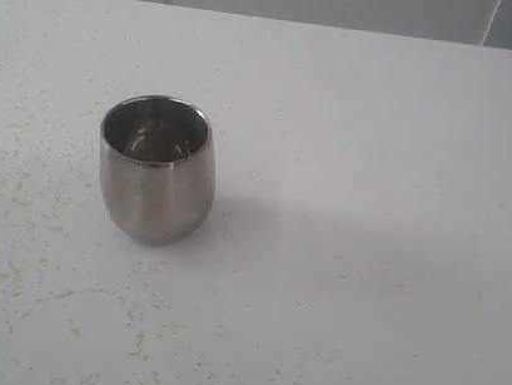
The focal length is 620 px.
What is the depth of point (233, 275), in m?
0.40
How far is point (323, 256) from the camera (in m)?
0.41
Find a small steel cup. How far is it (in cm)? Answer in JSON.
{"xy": [142, 193], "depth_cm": 36.8}
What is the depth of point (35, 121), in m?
0.49
